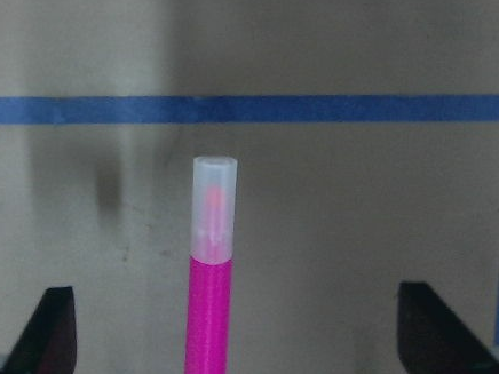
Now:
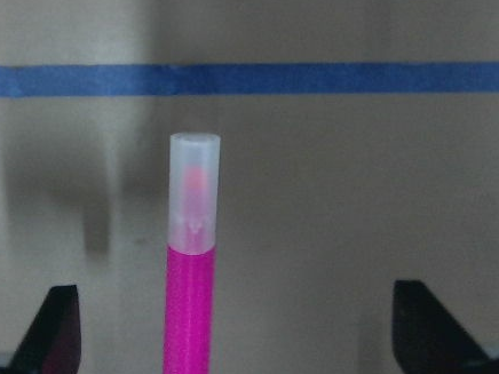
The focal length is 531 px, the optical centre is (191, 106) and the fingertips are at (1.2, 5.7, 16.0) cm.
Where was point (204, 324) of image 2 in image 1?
[222, 329]
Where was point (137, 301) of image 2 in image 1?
[163, 307]
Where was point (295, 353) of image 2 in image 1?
[304, 356]
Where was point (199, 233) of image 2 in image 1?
[219, 246]
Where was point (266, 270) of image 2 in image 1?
[278, 279]
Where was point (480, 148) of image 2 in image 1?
[469, 171]
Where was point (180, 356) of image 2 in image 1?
[200, 357]
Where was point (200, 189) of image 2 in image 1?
[220, 206]
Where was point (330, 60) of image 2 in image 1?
[334, 92]
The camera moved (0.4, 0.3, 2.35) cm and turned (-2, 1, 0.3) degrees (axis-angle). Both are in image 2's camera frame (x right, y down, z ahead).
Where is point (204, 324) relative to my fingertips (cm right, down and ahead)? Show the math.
Same point in image 1: (222, 329)
Lens distortion: small
With the camera's turn undone = (222, 329) rotated by (2, -1, -0.3) degrees = (213, 307)
Shift in y = 307 - 324 = -17 px
Pixels from centre = 307 - 106 = 201 px
Depth = (focal length * move down - pixels from centre * move ahead) / shift = (531 * 0.3 - 201 * 2.35) / (-17) = (159.3 - 472.35) / (-17) = -313.05 / (-17) = 18.4 cm
Right of the camera = (x - centre x) * depth / focal length = (204 - 191) * 18.4 / 531 = 0.5 cm
Down from the camera = (y - centre y) * depth / focal length = (324 - 106) * 18.4 / 531 = 7.6 cm
From the fingertips = (right, down, depth) - fingertips = (0.5, 7.6, 18.4) - (1.2, 5.7, 16.0) = (-0.7, 1.9, 2.4) cm
Between the fingers? no
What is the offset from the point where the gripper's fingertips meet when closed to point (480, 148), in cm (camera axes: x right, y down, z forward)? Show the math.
Same point in image 1: (469, 171)
Lens distortion: small
With the camera's turn undone = (469, 171) rotated by (2, -1, -0.3) degrees = (457, 150)
Shift in x = 457 - 480 = -23 px
Pixels from centre = 457 - 191 = 266 px
Depth = (focal length * move right - pixels from centre * move ahead) / shift = (531 * 0.4 - 266 * 2.35) / (-23) = (212.4 - 625.1) / (-23) = -412.7 / (-23) = 17.9 cm
Right of the camera = (x - centre x) * depth / focal length = (480 - 191) * 17.9 / 531 = 9.7 cm
Down from the camera = (y - centre y) * depth / focal length = (148 - 106) * 17.9 / 531 = 1.4 cm
From the fingertips = (right, down, depth) - fingertips = (9.7, 1.4, 17.9) - (1.2, 5.7, 16.0) = (8.5, -4.3, 1.9) cm
Between the fingers? no
